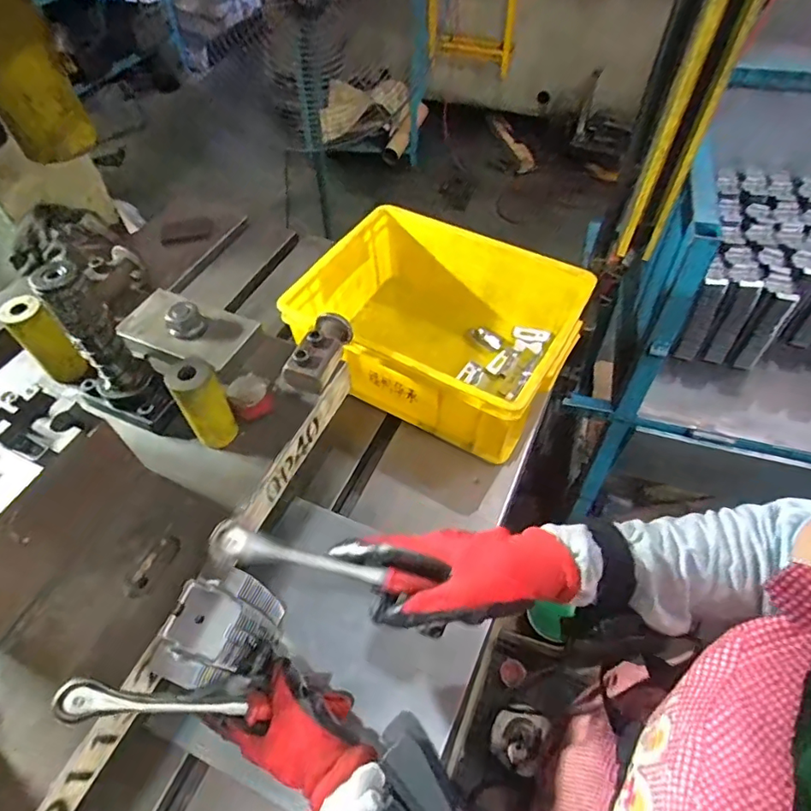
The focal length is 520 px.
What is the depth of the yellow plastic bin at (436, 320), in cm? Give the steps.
Endpoints: (319, 259), (557, 376)
Actual size ≈ 37.0 cm
Size in the image = √((557 − 319)² + (376 − 259)²) = 265 px
Depth = focal length × actual size / size in the image = 520 × 37.0 / 265 = 72.6 cm
